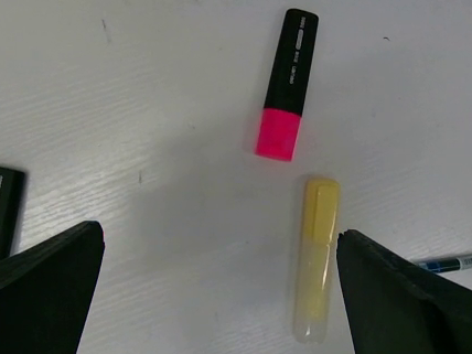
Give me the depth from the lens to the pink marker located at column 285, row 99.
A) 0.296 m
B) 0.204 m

A

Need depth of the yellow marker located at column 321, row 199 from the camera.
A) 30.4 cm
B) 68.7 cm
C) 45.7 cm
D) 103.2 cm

A

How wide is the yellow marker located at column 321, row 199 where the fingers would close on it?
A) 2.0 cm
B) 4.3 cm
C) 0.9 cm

A

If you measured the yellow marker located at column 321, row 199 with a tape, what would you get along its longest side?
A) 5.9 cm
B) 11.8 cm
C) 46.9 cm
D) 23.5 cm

B

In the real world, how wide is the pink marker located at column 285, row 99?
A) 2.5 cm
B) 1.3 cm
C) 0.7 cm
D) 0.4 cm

A

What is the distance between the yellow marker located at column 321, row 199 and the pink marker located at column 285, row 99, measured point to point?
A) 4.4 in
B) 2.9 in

B

